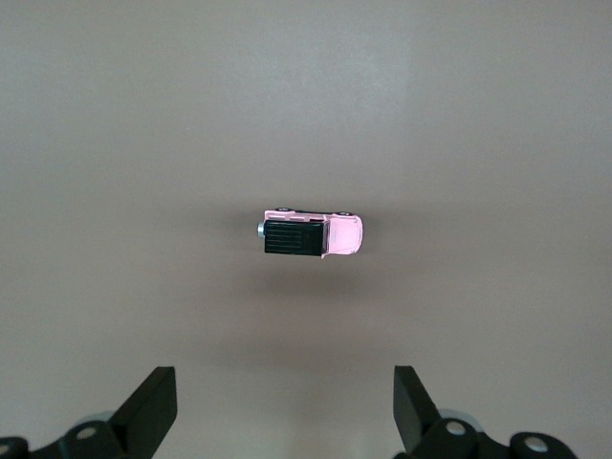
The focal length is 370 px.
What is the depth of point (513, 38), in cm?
42.8
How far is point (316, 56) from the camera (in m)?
0.441
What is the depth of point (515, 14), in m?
0.422
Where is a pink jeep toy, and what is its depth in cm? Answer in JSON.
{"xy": [290, 231], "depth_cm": 42.0}
